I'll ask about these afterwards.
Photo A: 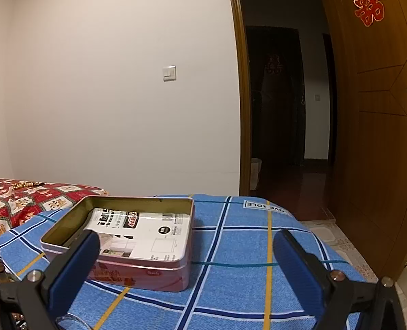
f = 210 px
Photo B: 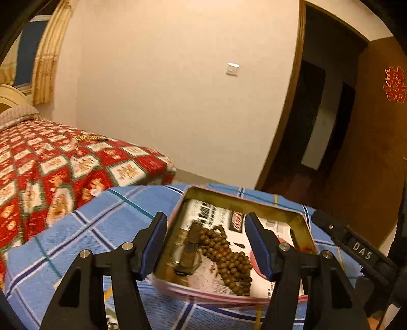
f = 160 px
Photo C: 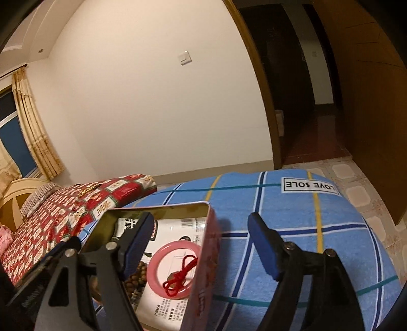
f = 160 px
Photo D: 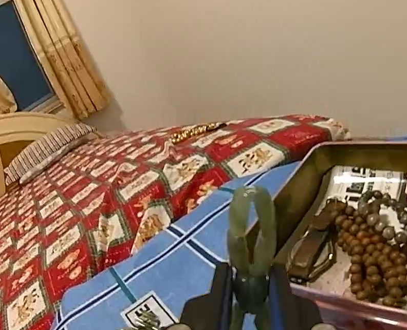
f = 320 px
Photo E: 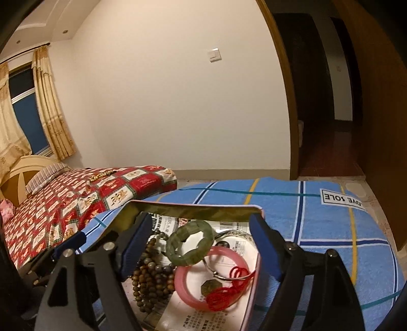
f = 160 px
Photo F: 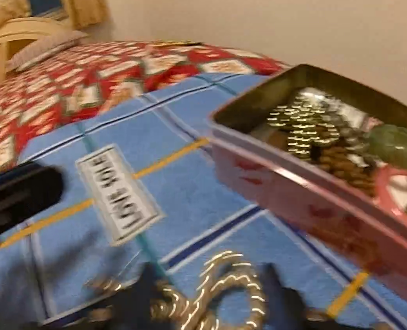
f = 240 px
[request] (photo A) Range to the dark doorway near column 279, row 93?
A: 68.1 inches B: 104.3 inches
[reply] B
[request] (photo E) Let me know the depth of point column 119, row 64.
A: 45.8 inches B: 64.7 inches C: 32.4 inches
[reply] A
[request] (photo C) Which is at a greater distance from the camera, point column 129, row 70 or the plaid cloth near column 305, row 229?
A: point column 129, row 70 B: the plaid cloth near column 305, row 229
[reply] A
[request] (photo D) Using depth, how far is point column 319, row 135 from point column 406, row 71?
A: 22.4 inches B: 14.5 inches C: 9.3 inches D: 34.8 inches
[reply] D
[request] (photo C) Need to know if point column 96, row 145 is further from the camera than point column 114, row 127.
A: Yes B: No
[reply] A
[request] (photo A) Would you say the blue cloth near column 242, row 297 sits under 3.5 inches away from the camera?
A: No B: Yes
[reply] A
